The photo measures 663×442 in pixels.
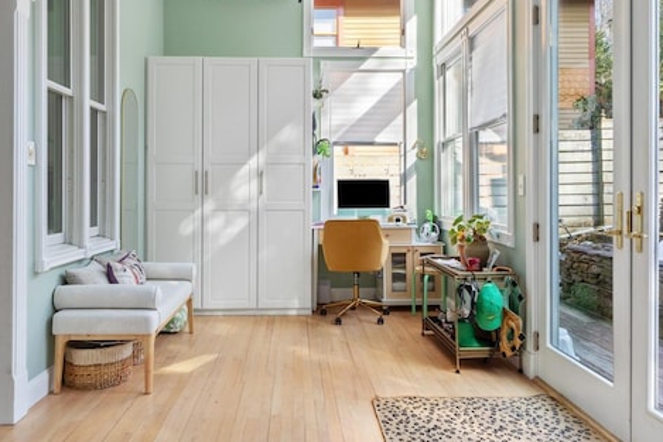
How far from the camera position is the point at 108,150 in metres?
3.81

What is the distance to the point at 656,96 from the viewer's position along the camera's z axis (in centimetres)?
219

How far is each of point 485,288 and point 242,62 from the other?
295 cm

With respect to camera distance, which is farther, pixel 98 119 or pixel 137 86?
pixel 137 86

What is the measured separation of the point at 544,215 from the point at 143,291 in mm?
2376

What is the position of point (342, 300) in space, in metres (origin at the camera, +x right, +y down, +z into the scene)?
(0.11, 0.81, 5.38)

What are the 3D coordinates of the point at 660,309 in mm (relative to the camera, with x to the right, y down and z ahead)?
(1328, 357, 2191)

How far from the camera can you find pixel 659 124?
2.18 meters

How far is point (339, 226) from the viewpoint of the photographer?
4.61 meters

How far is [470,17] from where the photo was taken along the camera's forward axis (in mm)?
4291

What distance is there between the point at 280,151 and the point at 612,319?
3.09 metres

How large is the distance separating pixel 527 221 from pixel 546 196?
22 centimetres

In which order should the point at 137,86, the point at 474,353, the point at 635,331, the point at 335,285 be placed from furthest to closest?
the point at 335,285 > the point at 137,86 > the point at 474,353 > the point at 635,331

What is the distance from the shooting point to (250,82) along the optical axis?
4.72 metres

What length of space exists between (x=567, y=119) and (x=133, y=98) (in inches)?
132

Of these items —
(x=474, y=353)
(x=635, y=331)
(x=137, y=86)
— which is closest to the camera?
(x=635, y=331)

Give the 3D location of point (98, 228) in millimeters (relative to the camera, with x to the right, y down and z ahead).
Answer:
(-1744, 52, 3777)

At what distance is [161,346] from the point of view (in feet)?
12.6

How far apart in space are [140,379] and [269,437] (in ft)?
3.85

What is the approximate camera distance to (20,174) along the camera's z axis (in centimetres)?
250

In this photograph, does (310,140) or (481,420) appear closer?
(481,420)

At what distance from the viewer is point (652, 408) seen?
2235 mm

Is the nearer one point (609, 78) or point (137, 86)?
point (609, 78)
